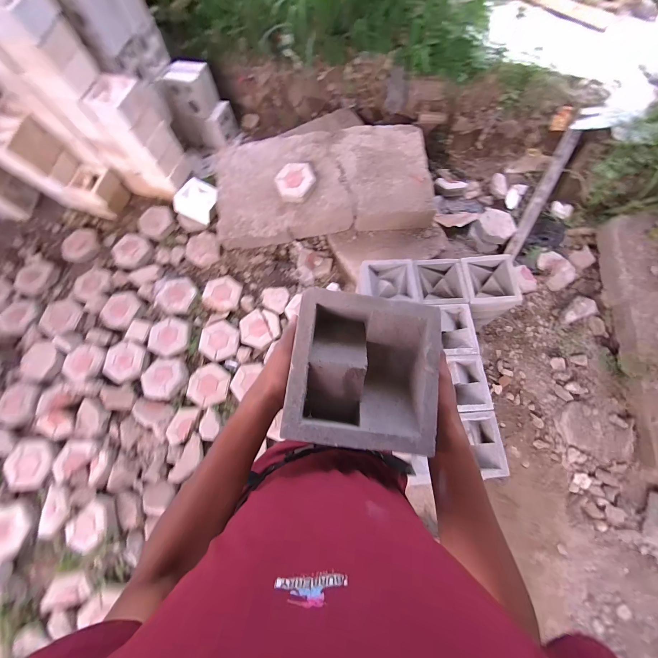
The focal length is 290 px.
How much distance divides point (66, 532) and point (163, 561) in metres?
1.358

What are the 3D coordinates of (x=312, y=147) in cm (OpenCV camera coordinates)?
(-9.2, -100.4, 158.7)

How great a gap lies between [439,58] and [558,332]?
64.21 inches

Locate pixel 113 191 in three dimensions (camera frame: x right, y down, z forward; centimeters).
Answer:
(-136.0, -86.9, 181.4)

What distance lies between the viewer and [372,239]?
5.417 feet

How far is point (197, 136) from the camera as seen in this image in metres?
1.923

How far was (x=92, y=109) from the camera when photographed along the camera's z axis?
53.44 inches

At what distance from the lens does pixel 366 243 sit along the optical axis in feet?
5.370

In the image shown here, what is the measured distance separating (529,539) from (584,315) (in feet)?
3.605

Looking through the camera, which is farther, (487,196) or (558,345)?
(487,196)

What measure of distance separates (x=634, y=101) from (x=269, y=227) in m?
1.983

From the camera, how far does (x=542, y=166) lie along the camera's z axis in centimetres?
176.8

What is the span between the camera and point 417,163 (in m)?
1.611

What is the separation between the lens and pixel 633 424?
51.14 inches

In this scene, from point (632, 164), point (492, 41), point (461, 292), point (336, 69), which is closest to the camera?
point (461, 292)

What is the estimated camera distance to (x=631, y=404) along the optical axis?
51.18 inches

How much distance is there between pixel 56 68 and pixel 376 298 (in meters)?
1.924

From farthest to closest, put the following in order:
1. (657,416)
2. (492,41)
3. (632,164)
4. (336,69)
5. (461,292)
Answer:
(336,69), (492,41), (632,164), (657,416), (461,292)

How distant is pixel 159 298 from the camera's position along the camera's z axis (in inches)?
63.41

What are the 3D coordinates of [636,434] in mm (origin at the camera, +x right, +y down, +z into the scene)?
(1386, 474, 1294)

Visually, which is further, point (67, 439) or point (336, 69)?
point (336, 69)

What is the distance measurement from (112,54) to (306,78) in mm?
1079

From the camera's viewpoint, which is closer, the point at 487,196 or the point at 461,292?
the point at 461,292
